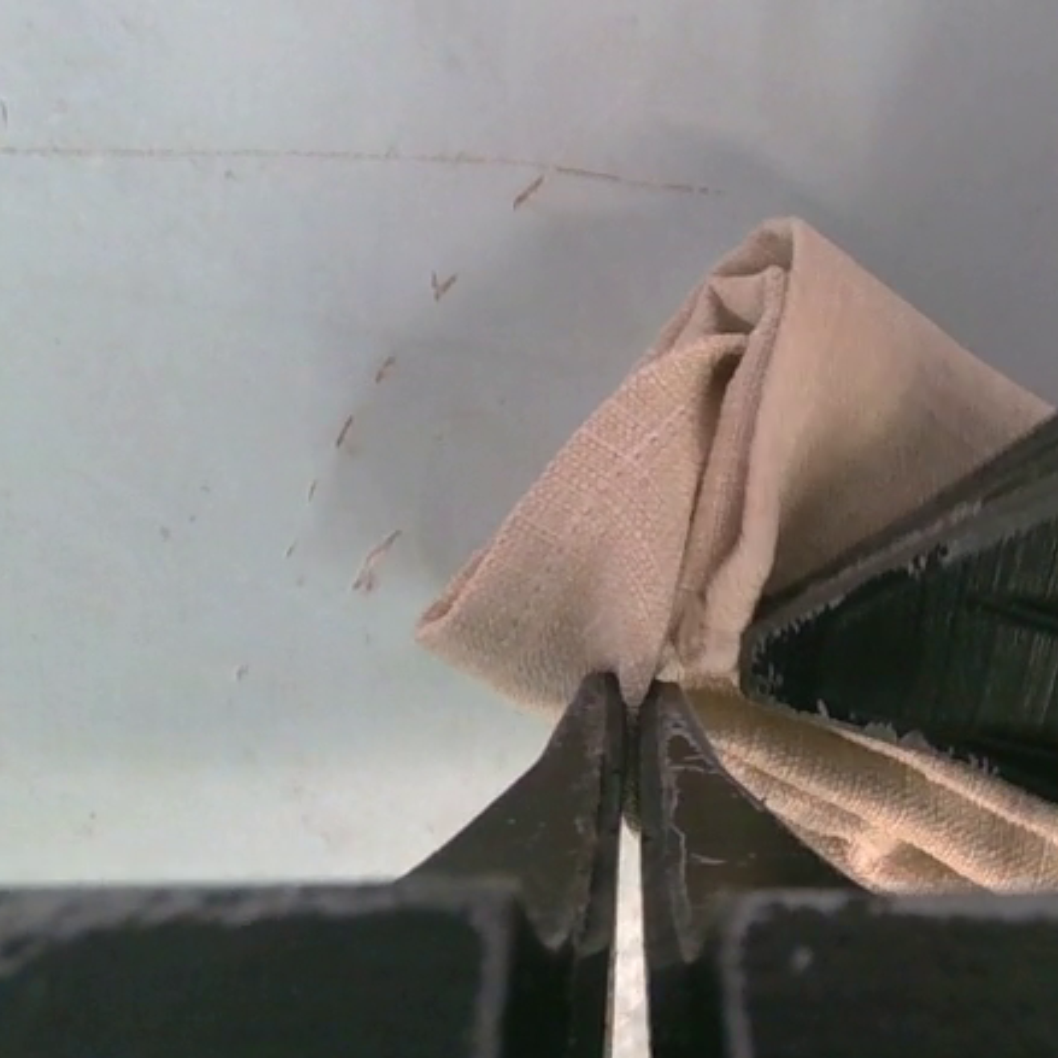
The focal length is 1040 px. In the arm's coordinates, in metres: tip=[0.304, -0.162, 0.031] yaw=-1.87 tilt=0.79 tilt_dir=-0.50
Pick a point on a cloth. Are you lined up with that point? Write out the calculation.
Cloth: at (806, 410)
Going straight down, the gripper lands at: (614, 676)
Offset right in the picture ~ 0.020 m
Offset up in the picture ~ 0.041 m
Picture right, in the arm's axes = (cos(yaw), sin(yaw)) = (cos(-1.87), sin(-1.87)) = (-0.295, -0.956)
Picture up, in the arm's axes = (-sin(yaw), cos(yaw)) = (0.956, -0.295)
Move = offset right * picture right + offset up * picture up = 0.020 * (-0.295, -0.956) + 0.041 * (0.956, -0.295) = (0.033, -0.031) m
New position = tip + move = (0.304, -0.162) + (0.033, -0.031) = (0.337, -0.193) m
Length of the move = sqrt(0.033**2 + (-0.031)**2) = 0.045 m
Lined up (within 0.02 m)? 0.045 >= 0.02, so no
